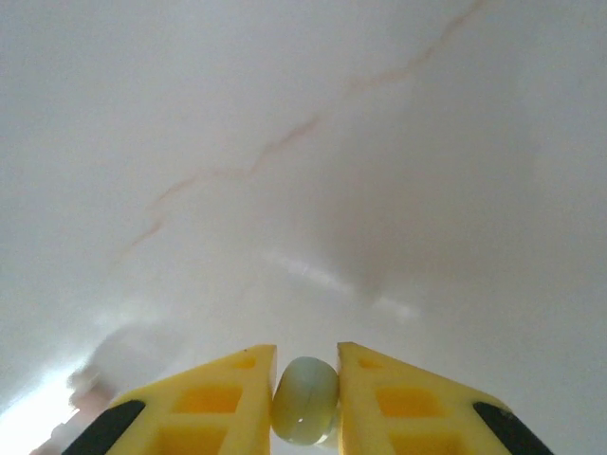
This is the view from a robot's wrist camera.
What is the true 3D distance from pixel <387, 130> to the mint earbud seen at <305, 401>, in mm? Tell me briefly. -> I get 62 millimetres.
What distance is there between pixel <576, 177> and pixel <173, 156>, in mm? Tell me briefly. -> Around 100 millimetres, point to point.
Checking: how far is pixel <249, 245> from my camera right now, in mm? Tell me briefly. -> About 112 millimetres.
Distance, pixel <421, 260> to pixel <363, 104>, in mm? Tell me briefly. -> About 42 millimetres, straight-line.
